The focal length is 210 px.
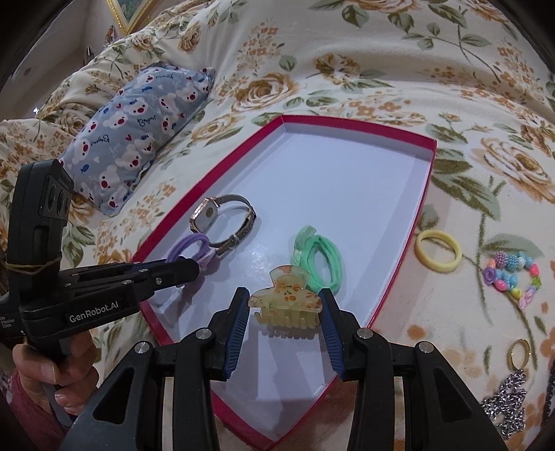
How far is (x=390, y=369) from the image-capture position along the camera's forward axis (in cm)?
5.6

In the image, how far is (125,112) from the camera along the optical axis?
39.0 centimetres

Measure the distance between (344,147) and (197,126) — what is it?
1.598 ft

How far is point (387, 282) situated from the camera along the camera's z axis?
12.9 centimetres

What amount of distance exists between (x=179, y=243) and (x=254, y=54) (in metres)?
0.530

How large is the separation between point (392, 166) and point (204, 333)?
0.705 ft

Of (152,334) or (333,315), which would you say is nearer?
(333,315)

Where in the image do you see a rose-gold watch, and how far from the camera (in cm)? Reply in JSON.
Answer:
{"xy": [222, 217], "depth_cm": 21.9}

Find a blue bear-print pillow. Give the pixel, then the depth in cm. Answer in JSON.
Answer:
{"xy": [139, 128], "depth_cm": 42.4}

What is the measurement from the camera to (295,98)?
0.391 m

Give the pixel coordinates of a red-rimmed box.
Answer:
(432, 153)

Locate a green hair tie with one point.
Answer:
(321,258)

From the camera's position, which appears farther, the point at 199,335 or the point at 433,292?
the point at 433,292

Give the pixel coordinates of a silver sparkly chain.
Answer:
(506,402)

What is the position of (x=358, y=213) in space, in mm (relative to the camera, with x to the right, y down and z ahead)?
(64, -20, 170)

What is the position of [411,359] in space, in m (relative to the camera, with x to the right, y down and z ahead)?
(0.051, 0.048, 0.062)

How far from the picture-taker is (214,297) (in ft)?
0.543

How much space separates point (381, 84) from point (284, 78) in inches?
8.87

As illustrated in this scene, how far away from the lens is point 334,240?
0.162 metres

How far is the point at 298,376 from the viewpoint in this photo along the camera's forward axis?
11.3 centimetres

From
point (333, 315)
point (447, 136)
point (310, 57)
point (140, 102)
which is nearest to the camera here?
point (333, 315)

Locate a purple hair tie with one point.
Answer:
(194,243)

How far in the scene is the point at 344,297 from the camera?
0.134 metres
